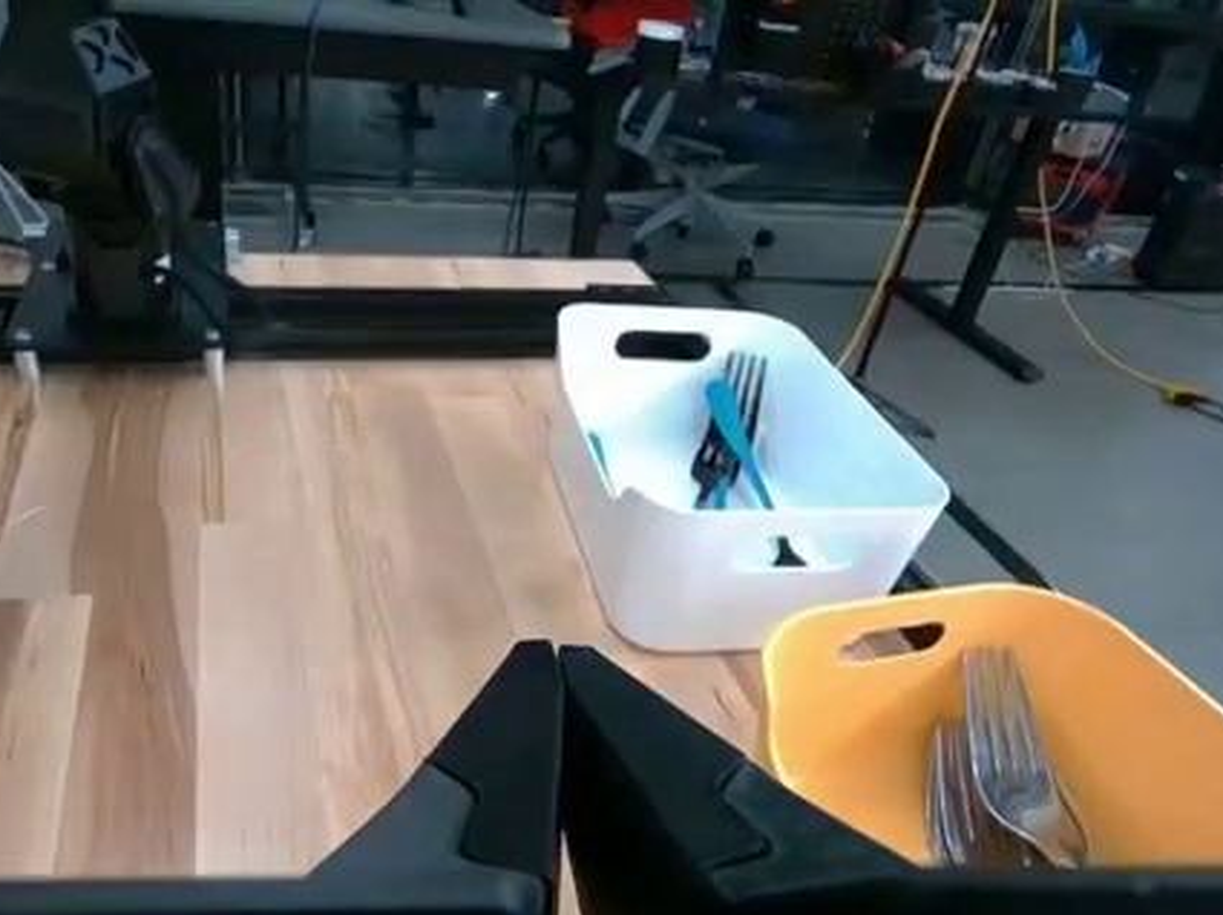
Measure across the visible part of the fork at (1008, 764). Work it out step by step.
Actual size ≈ 2.8 cm
Opposite edges: (972, 779), (1042, 751)
Apparent size = √((1042 - 972)² + (779 - 751)²) = 75 px
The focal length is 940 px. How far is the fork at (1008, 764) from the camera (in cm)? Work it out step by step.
Depth = focal length × actual size / apparent size = 940 × 2.8 / 75 = 35.1 cm
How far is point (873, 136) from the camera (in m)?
3.579
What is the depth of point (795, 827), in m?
0.064
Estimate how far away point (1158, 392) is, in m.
2.896
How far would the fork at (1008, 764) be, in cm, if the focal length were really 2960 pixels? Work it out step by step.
Depth = focal length × actual size / apparent size = 2960 × 2.8 / 75 = 110.5 cm
